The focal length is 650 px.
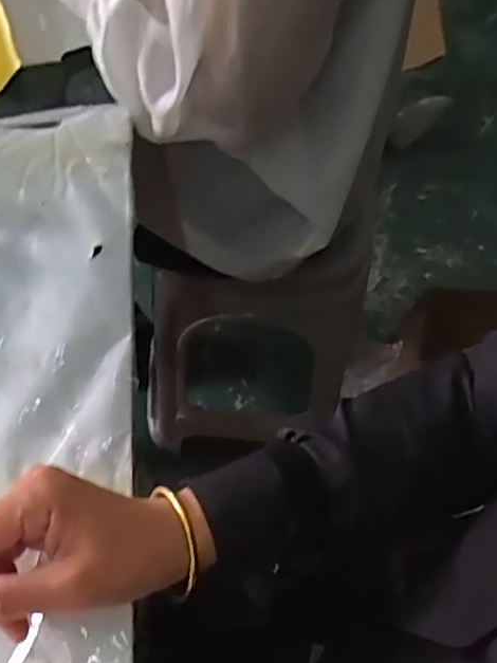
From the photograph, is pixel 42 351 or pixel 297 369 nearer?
pixel 42 351

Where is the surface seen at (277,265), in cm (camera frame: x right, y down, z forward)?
(2.6, -6.2, 72.8)

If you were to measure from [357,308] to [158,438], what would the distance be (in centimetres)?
47.7

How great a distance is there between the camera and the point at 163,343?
3.229ft

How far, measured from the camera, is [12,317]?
1.477 feet

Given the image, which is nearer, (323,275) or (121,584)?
(121,584)

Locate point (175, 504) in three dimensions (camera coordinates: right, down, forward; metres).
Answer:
(-0.040, 0.095, 0.343)

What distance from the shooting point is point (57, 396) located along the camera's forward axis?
0.424 metres

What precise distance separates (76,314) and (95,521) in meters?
0.186

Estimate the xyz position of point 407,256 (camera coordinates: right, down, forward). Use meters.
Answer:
(0.312, -0.135, 1.443)

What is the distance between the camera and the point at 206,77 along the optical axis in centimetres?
52.7

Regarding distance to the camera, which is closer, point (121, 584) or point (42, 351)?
point (121, 584)

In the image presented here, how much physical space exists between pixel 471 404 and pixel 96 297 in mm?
251

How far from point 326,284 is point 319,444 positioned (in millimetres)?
471

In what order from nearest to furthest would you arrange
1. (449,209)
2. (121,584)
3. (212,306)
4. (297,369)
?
(121,584) → (212,306) → (297,369) → (449,209)

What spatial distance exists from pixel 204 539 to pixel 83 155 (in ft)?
1.112

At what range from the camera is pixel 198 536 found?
33.7 cm

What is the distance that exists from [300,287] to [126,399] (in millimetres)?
432

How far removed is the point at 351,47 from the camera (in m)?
0.586

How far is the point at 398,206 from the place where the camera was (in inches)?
59.91

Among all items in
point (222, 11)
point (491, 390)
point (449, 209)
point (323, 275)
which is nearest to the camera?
point (491, 390)

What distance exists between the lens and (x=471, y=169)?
1625mm

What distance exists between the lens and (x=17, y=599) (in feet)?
0.900
